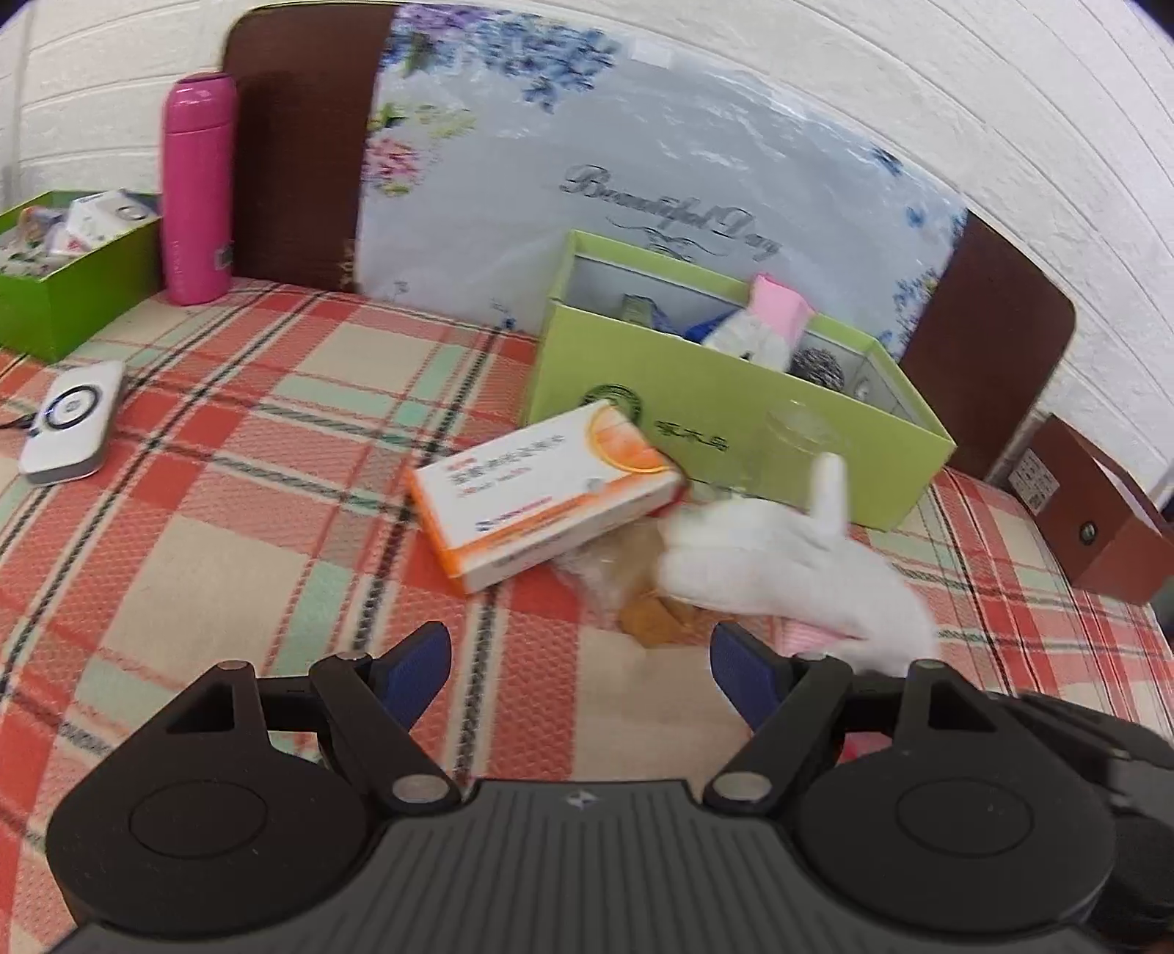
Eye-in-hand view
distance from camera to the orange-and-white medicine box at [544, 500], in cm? 24.7 centimetres
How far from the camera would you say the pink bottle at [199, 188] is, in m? 0.295 metres
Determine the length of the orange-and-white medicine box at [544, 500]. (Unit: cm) 11.5 centimetres
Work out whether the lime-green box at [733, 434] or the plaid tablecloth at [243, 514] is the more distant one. The lime-green box
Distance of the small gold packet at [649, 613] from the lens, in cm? 24.2 centimetres
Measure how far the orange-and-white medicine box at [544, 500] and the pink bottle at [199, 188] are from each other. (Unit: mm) 372 millimetres
